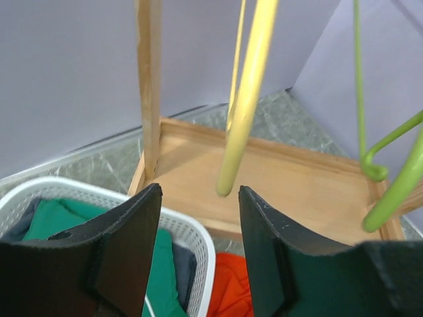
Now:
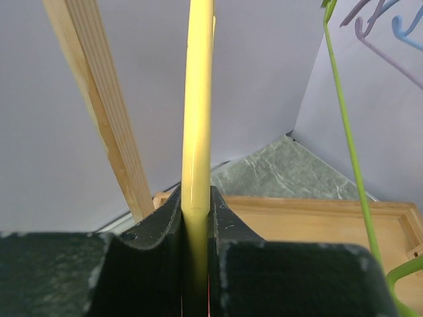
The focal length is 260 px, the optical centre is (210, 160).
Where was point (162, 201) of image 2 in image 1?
[163, 124]
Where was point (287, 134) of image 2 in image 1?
[286, 90]
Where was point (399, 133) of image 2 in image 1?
[389, 101]
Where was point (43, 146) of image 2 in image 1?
[62, 37]
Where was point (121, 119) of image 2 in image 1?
[157, 12]
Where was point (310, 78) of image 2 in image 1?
[321, 36]
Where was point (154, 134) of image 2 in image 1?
[167, 55]
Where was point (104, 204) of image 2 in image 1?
[106, 117]
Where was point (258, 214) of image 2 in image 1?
[247, 154]
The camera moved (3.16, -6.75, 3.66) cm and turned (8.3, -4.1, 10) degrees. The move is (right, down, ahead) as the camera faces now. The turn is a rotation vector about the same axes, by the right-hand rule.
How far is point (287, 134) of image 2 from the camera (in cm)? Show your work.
Same point in image 1: (286, 90)
Lens distortion: small
With the camera's turn undone = (286, 90) rotated by (-8.3, 4.1, -10) degrees = (294, 114)
Parallax in y = 114 − 134 = -20 px
Pixels from centre = 114 − 160 = -46 px
Depth = (focal length × move down − pixels from centre × move ahead) / parallax = (260 × (-6.75) − (-46) × 3.66) / (-20) = (-1755 − (-168.36)) / (-20) = -1586.64 / (-20) = 79.3 cm
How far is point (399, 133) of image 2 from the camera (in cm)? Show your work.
Same point in image 1: (389, 101)
Lens distortion: small
With the camera's turn undone = (389, 101) rotated by (-8.3, 4.1, -10) degrees = (401, 105)
Parallax in y = 105 − 133 = -28 px
Pixels from centre = 105 − 160 = -55 px
Depth = (focal length × move down − pixels from centre × move ahead) / parallax = (260 × (-6.75) − (-55) × 3.66) / (-28) = (-1755 − (-201.3)) / (-28) = -1553.7 / (-28) = 55.5 cm
